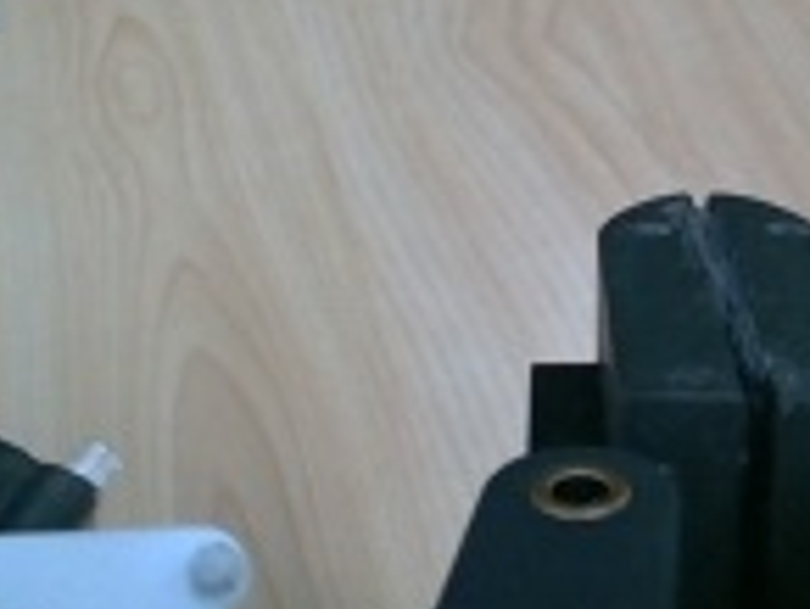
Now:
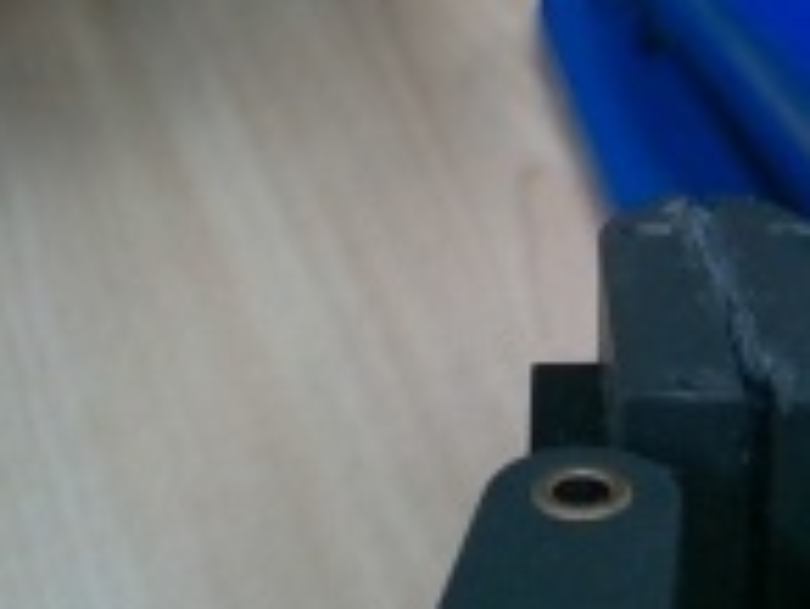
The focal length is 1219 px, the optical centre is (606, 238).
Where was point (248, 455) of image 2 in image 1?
out of view
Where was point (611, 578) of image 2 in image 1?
on the gripper
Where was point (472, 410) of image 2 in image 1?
out of view
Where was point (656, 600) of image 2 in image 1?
on the gripper
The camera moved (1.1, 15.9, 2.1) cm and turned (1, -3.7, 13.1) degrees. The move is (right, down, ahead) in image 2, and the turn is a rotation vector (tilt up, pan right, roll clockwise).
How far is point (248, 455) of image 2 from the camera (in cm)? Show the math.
Match in image 1: out of view, so can't triangulate
Depth by eye ≈ 16.2 cm
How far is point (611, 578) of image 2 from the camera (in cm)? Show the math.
Match in image 1: it moves with the camera, so can't triangulate
Depth by eye ≈ 6.4 cm
